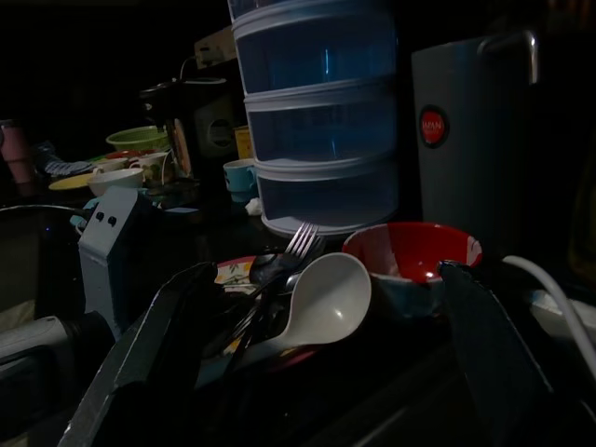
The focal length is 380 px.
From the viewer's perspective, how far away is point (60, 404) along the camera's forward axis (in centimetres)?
23.7

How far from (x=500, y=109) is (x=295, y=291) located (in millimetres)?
277

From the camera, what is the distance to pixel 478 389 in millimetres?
84

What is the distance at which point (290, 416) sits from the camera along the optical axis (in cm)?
27.5

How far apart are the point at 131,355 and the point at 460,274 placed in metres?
0.078

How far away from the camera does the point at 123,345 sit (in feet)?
0.237

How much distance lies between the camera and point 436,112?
0.410m

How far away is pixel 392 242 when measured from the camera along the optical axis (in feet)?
1.356

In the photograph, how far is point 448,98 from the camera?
395mm

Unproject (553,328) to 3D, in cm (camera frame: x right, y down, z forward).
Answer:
(26.0, 11.4, 37.5)

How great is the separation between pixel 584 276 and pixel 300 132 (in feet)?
1.362

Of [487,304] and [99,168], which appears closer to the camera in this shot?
[487,304]

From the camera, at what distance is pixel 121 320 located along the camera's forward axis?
0.849ft

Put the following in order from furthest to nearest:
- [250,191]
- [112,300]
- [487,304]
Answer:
[250,191]
[112,300]
[487,304]

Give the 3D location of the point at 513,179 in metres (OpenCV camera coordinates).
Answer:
(0.236, -0.040, 0.406)

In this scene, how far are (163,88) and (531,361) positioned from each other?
87.8cm

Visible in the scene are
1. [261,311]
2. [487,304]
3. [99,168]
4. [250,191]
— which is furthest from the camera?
[99,168]

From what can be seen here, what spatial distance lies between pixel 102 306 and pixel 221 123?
2.225 ft

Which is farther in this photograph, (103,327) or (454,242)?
(454,242)

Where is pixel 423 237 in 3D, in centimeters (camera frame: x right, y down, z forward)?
(13.5, 2.3, 40.0)

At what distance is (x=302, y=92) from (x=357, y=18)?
0.386ft

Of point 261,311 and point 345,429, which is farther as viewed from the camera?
point 261,311

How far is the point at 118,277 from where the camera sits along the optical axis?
0.827 ft
